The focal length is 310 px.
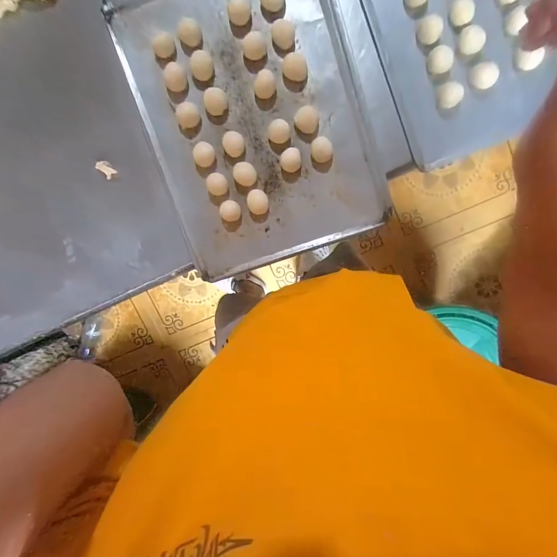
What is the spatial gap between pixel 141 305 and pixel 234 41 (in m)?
1.27

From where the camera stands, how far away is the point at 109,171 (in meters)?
0.58

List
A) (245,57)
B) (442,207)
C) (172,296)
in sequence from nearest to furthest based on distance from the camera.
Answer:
(245,57)
(442,207)
(172,296)

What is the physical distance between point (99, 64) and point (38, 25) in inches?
4.12

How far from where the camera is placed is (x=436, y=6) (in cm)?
48.9

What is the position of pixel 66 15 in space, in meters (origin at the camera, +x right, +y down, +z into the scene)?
(-0.384, -0.477, 0.553)

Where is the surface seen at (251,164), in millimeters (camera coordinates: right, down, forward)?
(-45, -186, 501)

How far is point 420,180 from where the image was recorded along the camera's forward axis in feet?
4.27

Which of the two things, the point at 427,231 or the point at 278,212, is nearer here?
the point at 278,212

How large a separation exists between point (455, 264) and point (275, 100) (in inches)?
44.53

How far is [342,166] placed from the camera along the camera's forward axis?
1.646ft

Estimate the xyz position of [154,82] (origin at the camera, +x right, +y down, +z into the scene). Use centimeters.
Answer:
(-20.6, -32.4, 50.5)

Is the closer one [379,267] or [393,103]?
[393,103]

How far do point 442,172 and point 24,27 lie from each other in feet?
4.39

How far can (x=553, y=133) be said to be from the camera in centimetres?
20.6

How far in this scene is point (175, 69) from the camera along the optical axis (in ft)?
1.56

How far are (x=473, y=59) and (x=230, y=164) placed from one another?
1.361 ft

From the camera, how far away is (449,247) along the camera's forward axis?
131.3cm

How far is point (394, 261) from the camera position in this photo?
1400 mm

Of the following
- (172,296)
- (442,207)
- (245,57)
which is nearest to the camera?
(245,57)

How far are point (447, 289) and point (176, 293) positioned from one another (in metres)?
1.25

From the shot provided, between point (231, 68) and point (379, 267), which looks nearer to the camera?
point (231, 68)

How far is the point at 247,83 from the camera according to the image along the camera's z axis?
48.9cm
